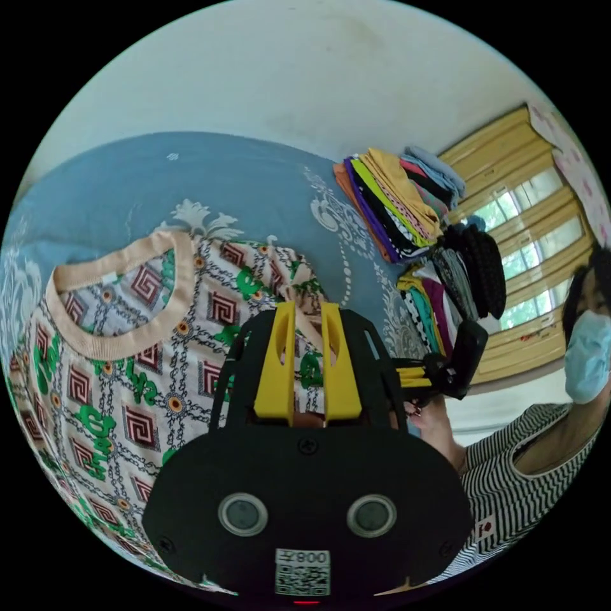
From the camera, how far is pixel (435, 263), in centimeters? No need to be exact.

88 cm

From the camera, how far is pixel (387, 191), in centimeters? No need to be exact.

51 cm

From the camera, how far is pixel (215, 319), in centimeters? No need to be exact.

24 cm

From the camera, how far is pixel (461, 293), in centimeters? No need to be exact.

80 cm

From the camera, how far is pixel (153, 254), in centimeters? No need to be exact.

20 cm

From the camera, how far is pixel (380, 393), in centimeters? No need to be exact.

7 cm

